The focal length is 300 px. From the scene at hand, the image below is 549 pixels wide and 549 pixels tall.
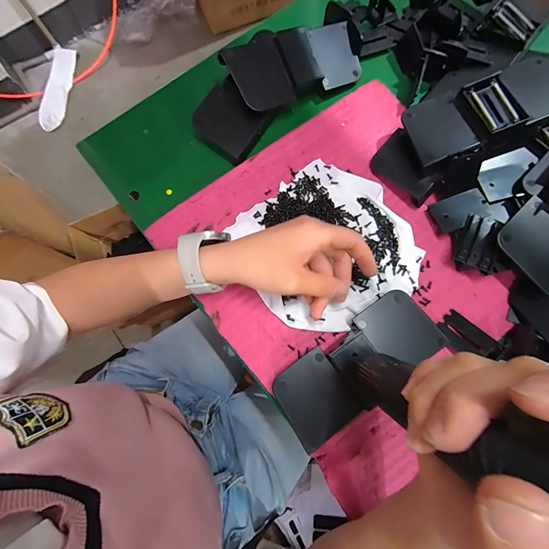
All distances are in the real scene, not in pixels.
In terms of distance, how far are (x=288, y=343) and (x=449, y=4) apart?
1.447ft

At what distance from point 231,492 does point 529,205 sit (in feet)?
1.566

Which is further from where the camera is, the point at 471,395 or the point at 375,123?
the point at 375,123

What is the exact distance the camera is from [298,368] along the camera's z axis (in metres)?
0.278

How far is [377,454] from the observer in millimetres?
276

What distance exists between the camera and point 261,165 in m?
0.344

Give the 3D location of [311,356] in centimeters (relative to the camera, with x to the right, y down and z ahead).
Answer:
(3.5, 7.6, 27.9)

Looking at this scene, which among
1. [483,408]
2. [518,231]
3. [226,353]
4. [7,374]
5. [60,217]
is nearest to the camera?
[483,408]

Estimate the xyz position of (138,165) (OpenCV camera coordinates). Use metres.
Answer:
(-0.165, -0.132, 0.362)

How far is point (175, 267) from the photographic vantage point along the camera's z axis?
0.271 metres

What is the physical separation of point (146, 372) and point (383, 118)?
1.653 feet

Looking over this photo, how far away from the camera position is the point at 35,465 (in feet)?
0.637

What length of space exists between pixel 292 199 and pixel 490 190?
0.208 meters

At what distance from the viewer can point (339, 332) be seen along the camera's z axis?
0.991ft

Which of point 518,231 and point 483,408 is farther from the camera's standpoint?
point 518,231

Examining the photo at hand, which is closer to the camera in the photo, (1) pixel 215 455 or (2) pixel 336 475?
(2) pixel 336 475

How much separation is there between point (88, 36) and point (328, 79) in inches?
62.22

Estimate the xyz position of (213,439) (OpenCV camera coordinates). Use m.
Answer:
(-0.084, 0.228, 0.411)

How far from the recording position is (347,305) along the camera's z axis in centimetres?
30.4

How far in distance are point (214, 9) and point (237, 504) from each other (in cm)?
179.1

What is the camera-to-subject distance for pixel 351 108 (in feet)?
1.171

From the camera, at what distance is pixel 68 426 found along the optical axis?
0.748 feet

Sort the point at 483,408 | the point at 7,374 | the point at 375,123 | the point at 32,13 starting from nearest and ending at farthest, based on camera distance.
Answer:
the point at 483,408, the point at 7,374, the point at 375,123, the point at 32,13
